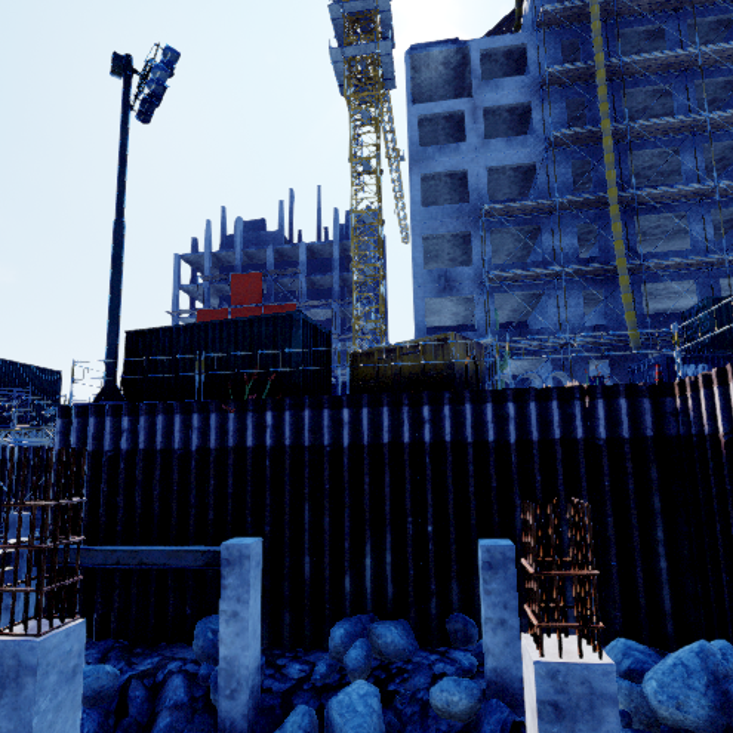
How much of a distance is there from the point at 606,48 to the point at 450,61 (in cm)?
938

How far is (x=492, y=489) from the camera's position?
1092cm

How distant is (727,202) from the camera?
1058 inches

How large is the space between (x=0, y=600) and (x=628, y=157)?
35171 millimetres

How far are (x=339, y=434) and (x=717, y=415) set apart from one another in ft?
26.4

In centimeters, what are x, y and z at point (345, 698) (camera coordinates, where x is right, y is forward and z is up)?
(-37, 819, -596)

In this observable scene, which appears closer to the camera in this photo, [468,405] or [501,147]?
[468,405]

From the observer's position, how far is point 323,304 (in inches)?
2344

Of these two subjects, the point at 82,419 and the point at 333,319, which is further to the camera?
the point at 333,319

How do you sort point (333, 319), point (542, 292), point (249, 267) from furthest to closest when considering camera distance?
1. point (249, 267)
2. point (333, 319)
3. point (542, 292)

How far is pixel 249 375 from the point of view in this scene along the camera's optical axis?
13.7 m

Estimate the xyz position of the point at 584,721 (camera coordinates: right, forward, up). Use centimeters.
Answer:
(167, 349, -273)

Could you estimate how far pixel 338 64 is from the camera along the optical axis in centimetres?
4573

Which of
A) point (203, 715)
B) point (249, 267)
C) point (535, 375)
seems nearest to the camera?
point (203, 715)

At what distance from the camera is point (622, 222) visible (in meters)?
27.5

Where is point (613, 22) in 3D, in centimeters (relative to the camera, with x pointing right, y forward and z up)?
(1504, 2991, 2078)

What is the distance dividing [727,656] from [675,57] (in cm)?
3225

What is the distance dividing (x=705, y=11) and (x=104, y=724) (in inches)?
1688

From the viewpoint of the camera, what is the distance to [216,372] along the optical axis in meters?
12.9

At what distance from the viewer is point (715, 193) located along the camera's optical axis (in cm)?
2639

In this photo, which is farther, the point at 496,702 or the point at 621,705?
the point at 496,702

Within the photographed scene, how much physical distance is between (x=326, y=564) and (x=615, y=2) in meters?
34.3

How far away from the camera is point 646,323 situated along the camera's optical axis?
26.3 m
